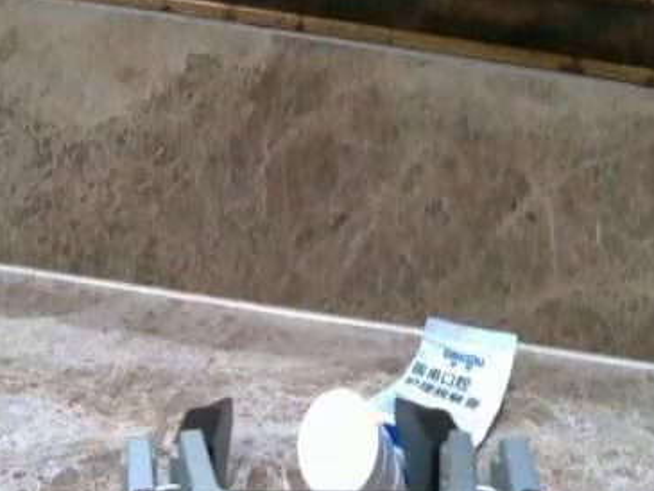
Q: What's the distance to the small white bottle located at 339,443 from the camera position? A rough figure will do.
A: 198 millimetres
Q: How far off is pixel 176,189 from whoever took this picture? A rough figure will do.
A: 335 millimetres
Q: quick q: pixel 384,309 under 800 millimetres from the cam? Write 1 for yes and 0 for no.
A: 1
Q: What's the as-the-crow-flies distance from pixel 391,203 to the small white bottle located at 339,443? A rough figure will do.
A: 162 millimetres
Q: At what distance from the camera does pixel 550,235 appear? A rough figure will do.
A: 349 millimetres
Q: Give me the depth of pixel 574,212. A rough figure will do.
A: 346 millimetres
